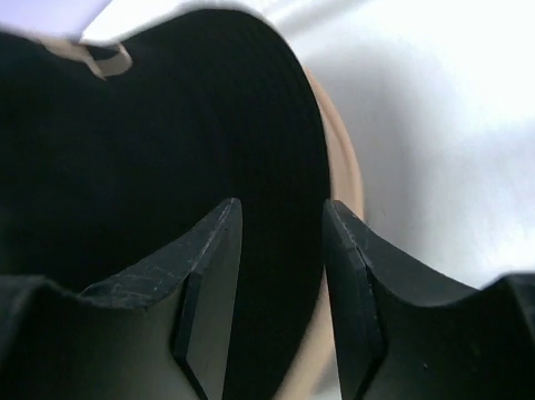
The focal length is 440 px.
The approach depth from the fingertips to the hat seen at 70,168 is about 2.5 cm.
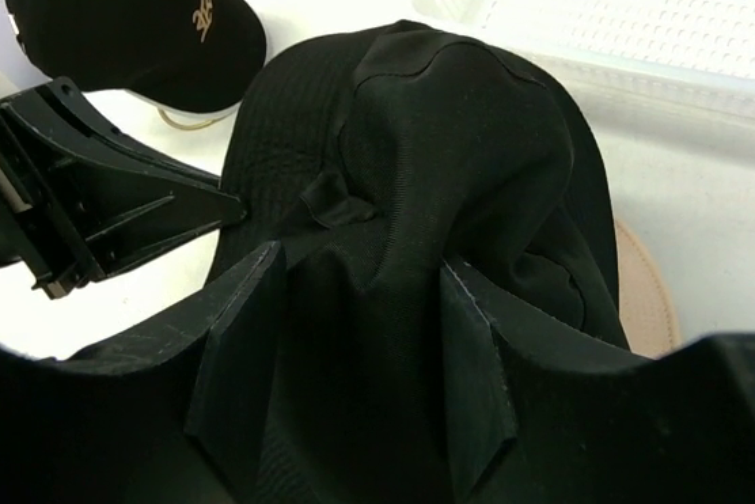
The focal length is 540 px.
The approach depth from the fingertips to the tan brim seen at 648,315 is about 9.7 cm.
